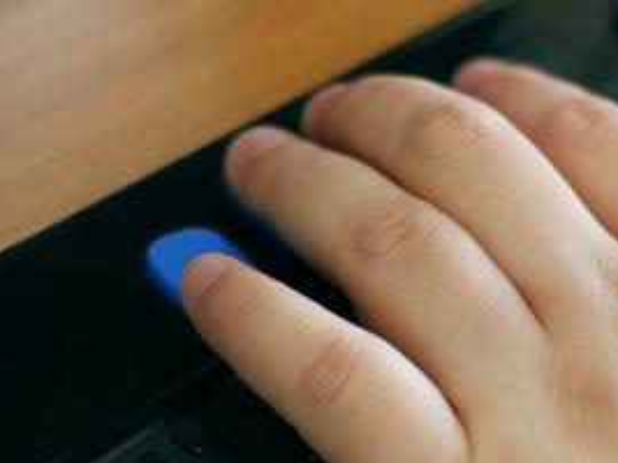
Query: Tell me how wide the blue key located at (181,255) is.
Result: approximately 15 mm
